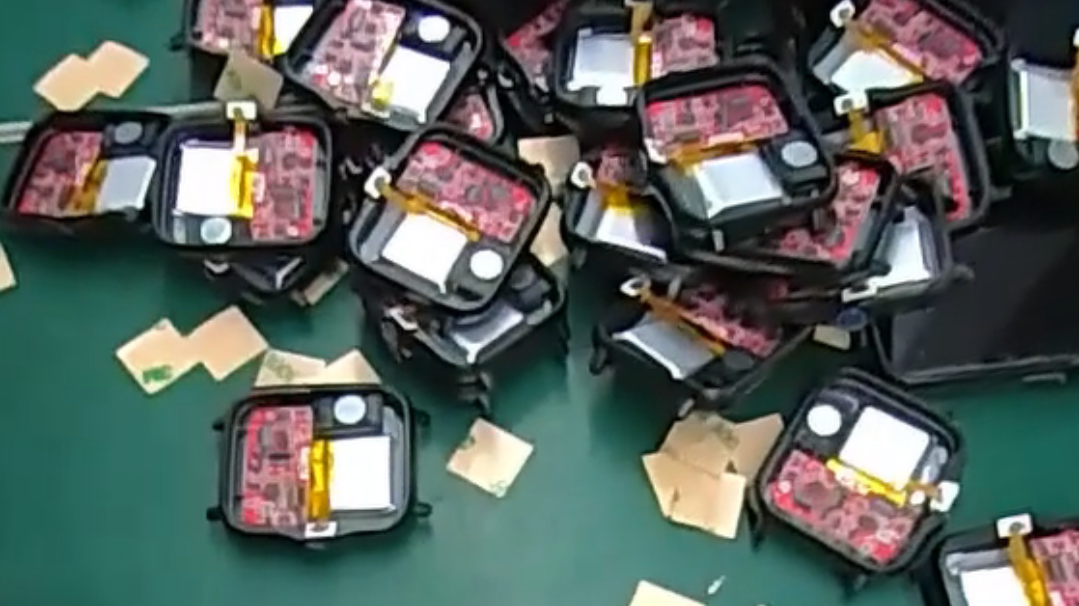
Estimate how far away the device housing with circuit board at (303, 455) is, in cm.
27.4
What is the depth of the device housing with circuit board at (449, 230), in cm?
27.5
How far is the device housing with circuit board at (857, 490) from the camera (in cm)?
26.7
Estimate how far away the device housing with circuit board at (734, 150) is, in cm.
26.6
